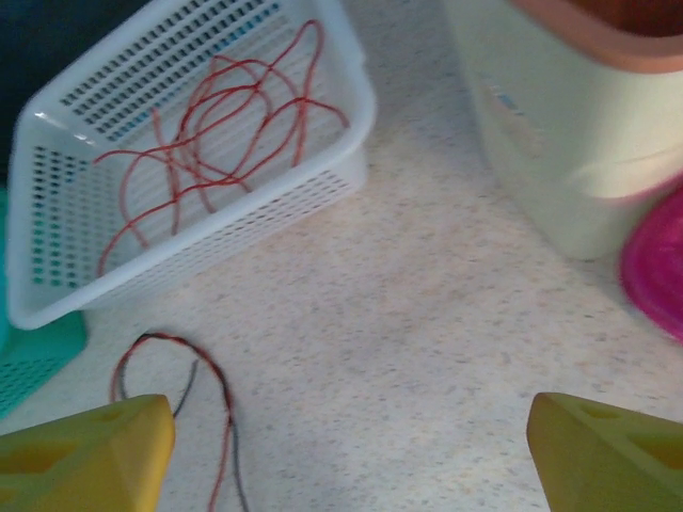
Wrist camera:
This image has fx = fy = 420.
The spot at (606, 34) is less than 5.5 cm from camera, true? Nope.
does the camera sit more than 100 cm from the spot at (244, 60) Nope.
Tell me which of the spot at (288, 56) and the spot at (315, 394) is more distant from the lens. The spot at (288, 56).
If you stretched a string from the spot at (423, 485) straight to the spot at (494, 308), how long would it be (cm)? 13.0 cm.
From the camera's point of view, which is nearer: the spot at (494, 308) or the spot at (655, 116)? The spot at (655, 116).
